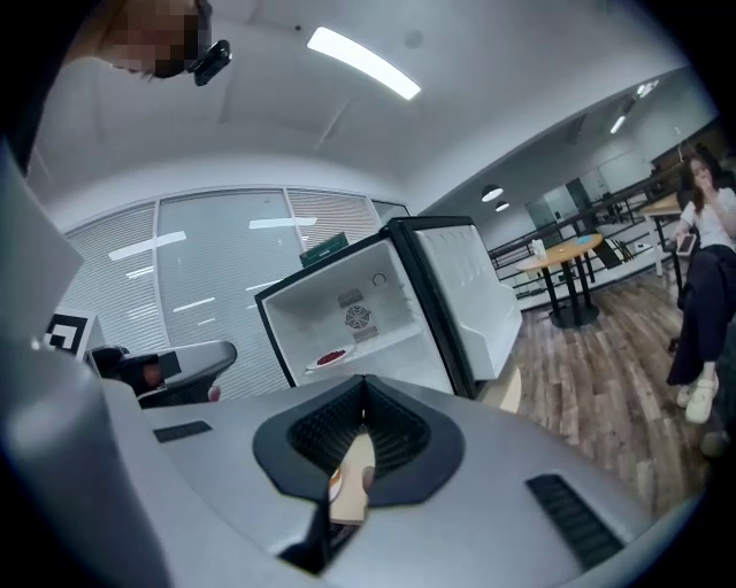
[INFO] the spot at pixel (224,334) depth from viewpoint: 89.7cm
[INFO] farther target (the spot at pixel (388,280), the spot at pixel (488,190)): The spot at pixel (488,190)
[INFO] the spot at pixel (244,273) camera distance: 107.2cm
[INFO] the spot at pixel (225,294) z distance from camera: 96.5cm
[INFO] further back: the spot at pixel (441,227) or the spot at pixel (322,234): The spot at pixel (322,234)
